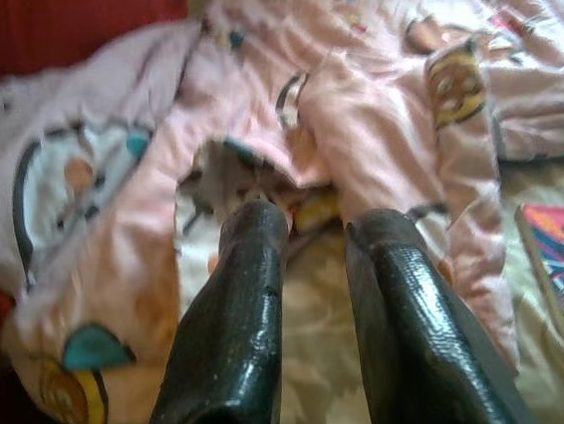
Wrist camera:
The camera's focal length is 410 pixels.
1. Is pixel 368,92 more distant from the camera than 27 centimetres?
Yes.
2. Quick one: pixel 544,55 nearer the lens than pixel 441,234?
No.
3. Need depth of pixel 460,253 from the camera.
Around 30.2 centimetres.
4. does the camera sit more than 15 centimetres from pixel 326,408
Yes.
5. Could you estimate how far pixel 417,104 is from the camera?
Estimated at 37.3 centimetres.
6. Let me know the depth of pixel 310,277.
Somewhere near 33.8 centimetres.
